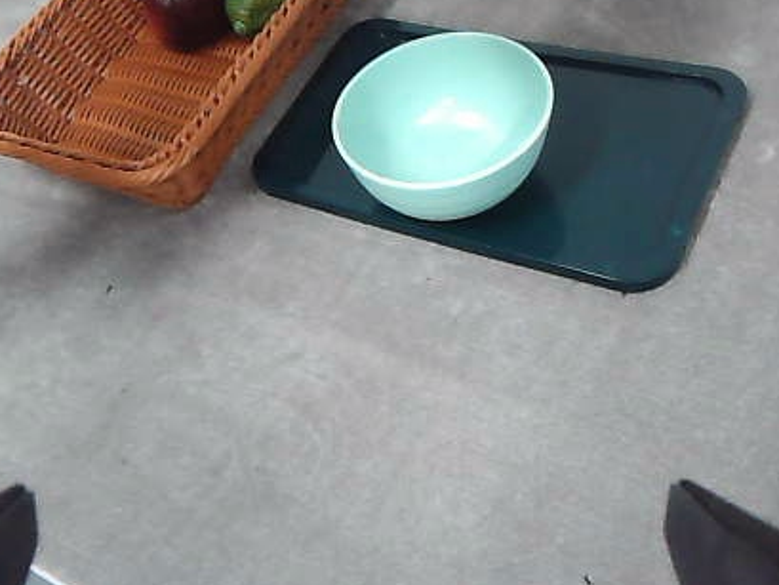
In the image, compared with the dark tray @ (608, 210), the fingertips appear lower.
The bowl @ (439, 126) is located 422 millimeters from the end effector's fingertips.
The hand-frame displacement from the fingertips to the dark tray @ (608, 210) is 140 millimeters right, 50 millimeters down and 351 millimeters forward.
